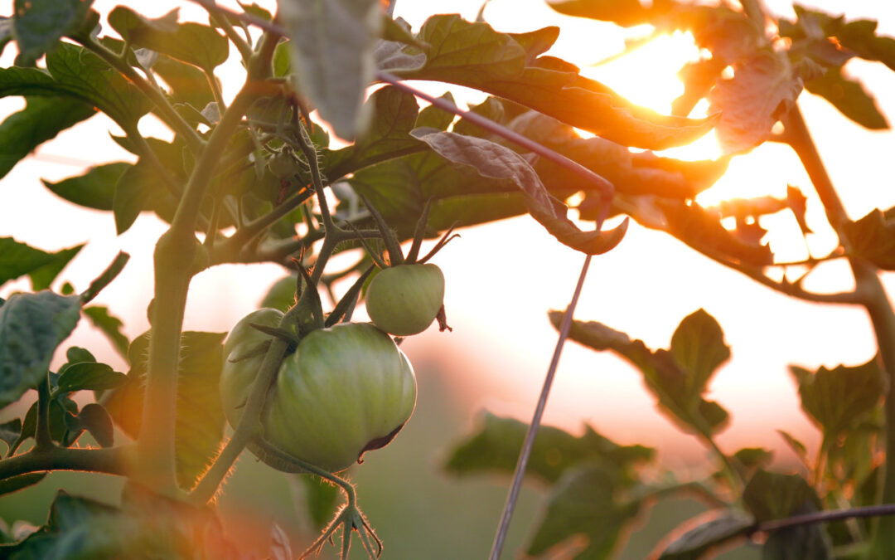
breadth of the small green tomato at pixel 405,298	0.029 m
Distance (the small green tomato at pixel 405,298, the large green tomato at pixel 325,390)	0.048 m
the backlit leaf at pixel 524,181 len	0.085 m
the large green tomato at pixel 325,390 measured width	0.076 m
